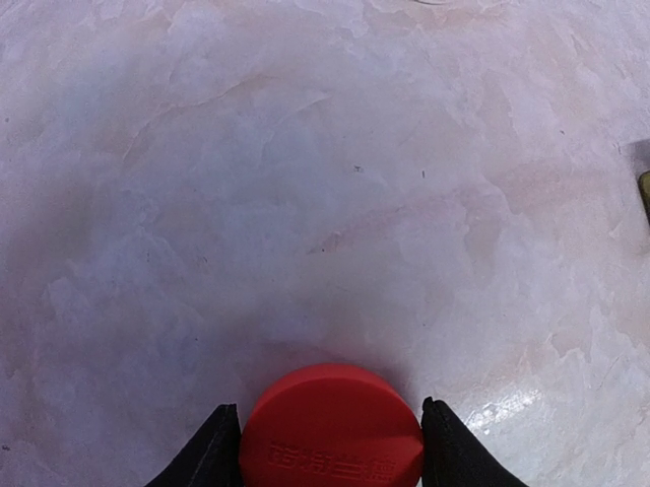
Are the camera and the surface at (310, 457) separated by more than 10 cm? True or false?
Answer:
false
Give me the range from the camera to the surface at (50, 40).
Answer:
Close to 11.8 cm.
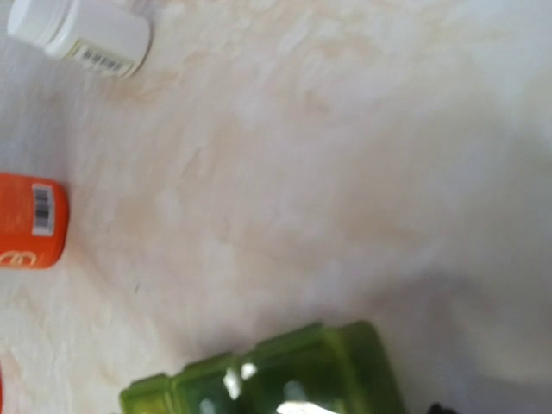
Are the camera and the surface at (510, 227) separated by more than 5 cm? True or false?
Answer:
true
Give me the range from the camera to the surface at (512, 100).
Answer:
Close to 9.5 cm.
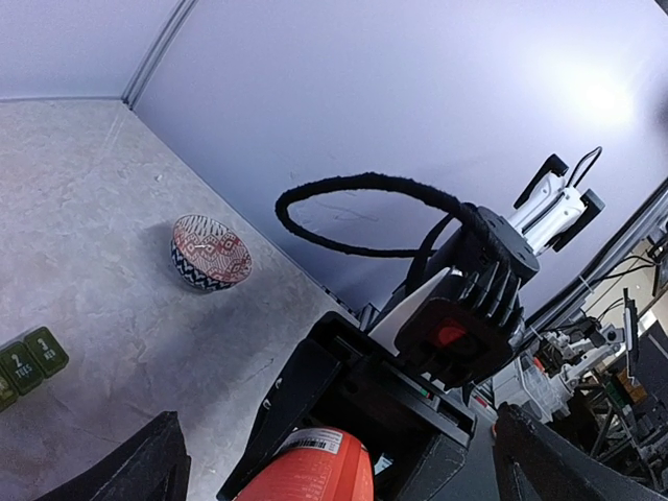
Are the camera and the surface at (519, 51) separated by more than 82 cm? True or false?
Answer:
false
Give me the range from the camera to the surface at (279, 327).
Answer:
Close to 52.2 cm.
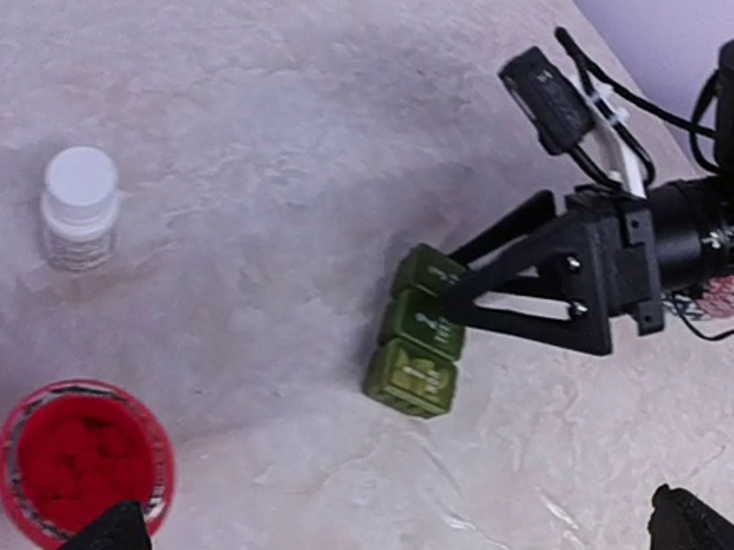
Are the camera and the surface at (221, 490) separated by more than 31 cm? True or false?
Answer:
false
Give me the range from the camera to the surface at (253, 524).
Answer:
Close to 24.0 cm.
